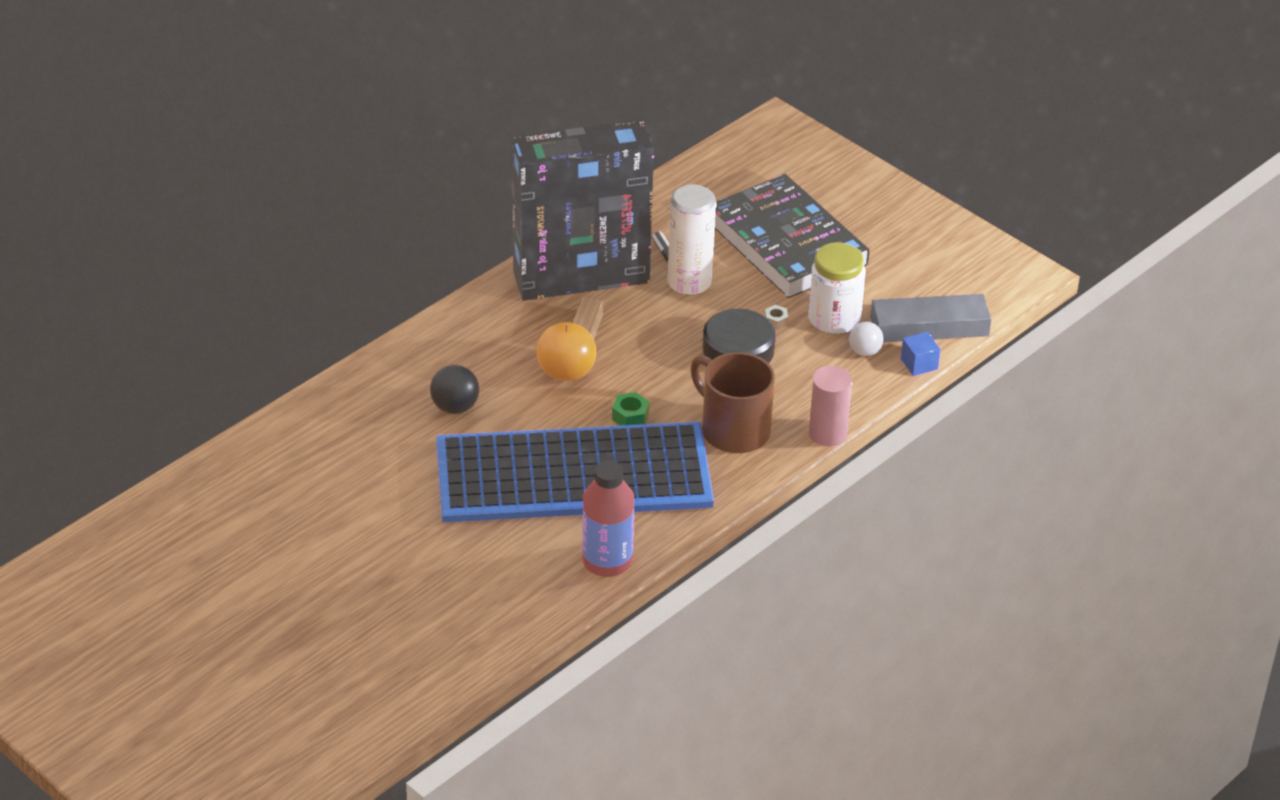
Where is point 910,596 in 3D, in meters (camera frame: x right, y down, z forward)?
(0.255, 0.186, 2.711)

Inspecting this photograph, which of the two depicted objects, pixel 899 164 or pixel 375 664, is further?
pixel 899 164

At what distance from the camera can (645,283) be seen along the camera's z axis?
3.469 metres

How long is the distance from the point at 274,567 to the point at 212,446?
208 mm

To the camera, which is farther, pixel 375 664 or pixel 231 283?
pixel 231 283

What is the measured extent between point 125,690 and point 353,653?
23.8cm

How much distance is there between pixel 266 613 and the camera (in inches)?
120.35

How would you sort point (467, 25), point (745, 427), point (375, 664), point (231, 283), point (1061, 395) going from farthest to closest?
point (467, 25)
point (231, 283)
point (745, 427)
point (375, 664)
point (1061, 395)

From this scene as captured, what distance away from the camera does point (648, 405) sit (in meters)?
3.285

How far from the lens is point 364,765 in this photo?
2.906 metres

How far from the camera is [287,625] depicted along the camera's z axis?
304.5 centimetres

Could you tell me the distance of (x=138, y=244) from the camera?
14.664 feet

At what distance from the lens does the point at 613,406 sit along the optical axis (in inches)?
129.06

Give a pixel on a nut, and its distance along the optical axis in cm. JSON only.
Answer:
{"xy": [630, 404], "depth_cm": 329.8}

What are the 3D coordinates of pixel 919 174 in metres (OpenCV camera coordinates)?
(0.452, -0.365, 4.643)

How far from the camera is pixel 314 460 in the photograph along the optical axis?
3.231m

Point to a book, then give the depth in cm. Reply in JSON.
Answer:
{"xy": [781, 231], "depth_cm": 351.0}

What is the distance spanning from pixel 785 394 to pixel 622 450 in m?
0.222

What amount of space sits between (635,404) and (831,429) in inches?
9.01
